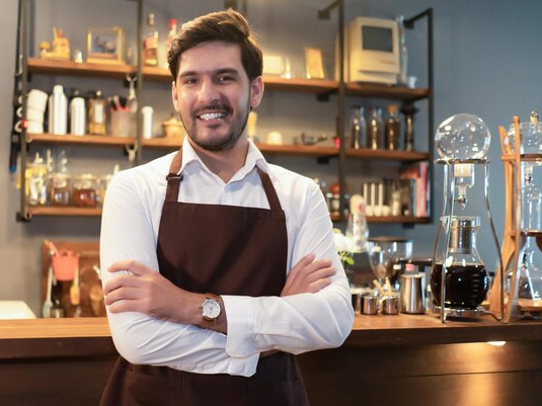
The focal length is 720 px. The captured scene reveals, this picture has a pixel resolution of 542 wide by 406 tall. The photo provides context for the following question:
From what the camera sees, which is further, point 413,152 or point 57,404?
point 413,152

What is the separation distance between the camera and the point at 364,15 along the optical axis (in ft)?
17.8

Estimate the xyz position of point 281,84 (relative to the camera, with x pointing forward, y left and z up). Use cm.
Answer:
(489, -7, 80)

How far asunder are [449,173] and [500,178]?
370 cm

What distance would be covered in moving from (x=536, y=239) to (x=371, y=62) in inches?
112

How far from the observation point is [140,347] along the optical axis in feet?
4.88

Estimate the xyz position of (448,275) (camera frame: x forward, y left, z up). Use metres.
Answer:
(2.22, -0.55, -0.22)

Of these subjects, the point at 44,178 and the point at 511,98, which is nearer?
the point at 44,178

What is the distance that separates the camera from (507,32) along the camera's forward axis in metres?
5.90

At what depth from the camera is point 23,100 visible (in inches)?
173

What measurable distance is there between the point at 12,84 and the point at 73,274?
1.29m

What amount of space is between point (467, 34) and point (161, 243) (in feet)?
15.7

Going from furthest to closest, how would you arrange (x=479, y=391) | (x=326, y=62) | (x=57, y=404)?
1. (x=326, y=62)
2. (x=479, y=391)
3. (x=57, y=404)

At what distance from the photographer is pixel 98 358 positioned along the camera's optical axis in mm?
1885

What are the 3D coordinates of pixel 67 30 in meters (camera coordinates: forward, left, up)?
(4.75, 1.34, 1.13)

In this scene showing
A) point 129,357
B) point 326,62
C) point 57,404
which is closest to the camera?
point 129,357

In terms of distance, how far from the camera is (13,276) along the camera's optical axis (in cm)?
463

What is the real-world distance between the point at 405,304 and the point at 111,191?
3.90 feet

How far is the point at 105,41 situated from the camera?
463 cm

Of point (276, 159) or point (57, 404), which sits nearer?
point (57, 404)

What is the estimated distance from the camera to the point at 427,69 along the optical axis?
5.65m

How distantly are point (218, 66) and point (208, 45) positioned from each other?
0.06m

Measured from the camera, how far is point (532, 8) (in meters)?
5.98
